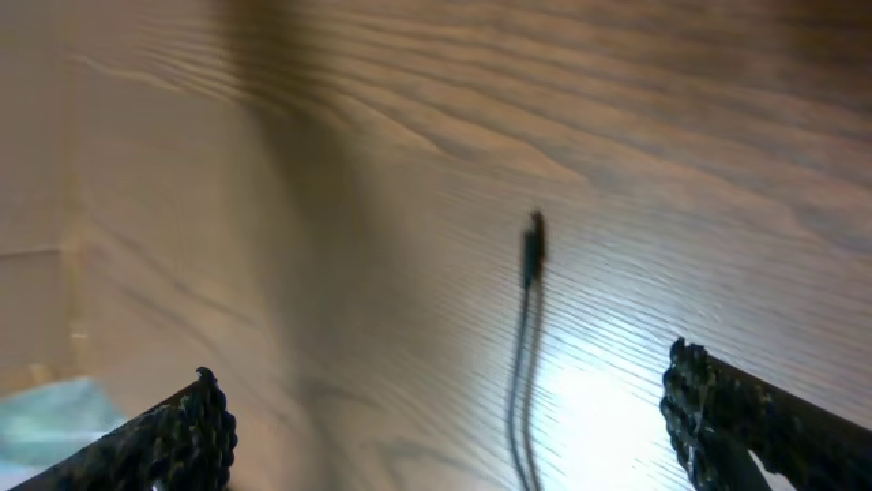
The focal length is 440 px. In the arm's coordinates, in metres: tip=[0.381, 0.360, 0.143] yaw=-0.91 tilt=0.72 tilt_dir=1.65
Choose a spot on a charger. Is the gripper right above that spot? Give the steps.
Charger: pixel (532, 257)
Spot straight below the gripper: (613, 301)
Gap right in the picture ≈ -0.042 m
Gap up in the picture ≈ 0.020 m
Picture right, in the arm's axes = (cos(yaw), sin(yaw)) = (cos(-0.91), sin(-0.91)) = (0.614, -0.790)
Picture up, in the arm's axes = (-sin(yaw), cos(yaw)) = (0.790, 0.614)
Move = gap right × picture right + gap up × picture up = -0.042 × (0.614, -0.790) + 0.020 × (0.790, 0.614) = (-0.010, 0.045) m
New position = tip + move = (0.381, 0.360) + (-0.010, 0.045) = (0.371, 0.405) m
Length of the move = √((-0.010)² + 0.045²) = 0.046 m
Lined up (within 0.02 m)? 0.046 ≥ 0.02, so no
